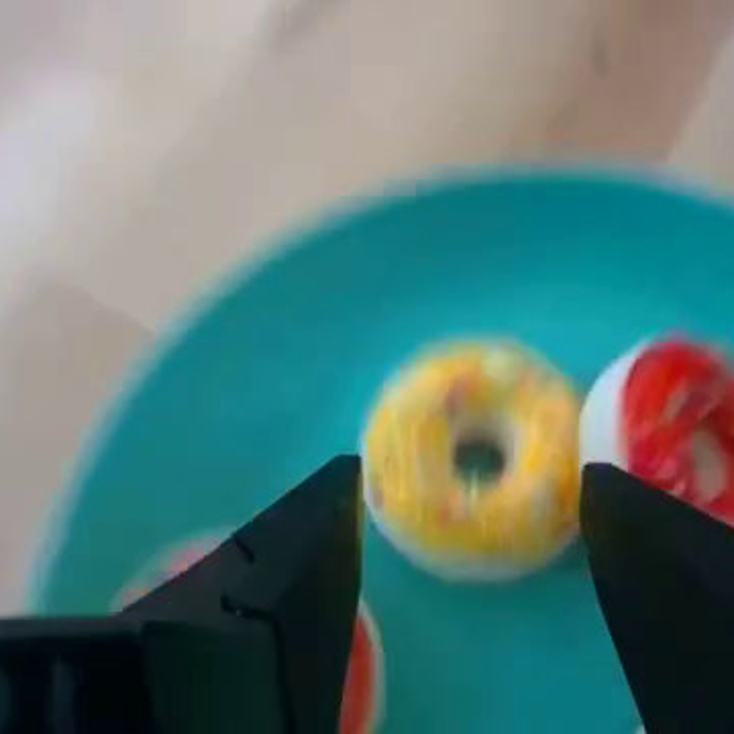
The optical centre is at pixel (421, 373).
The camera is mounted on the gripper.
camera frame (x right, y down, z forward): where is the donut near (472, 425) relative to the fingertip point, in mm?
(1, -8, 33)
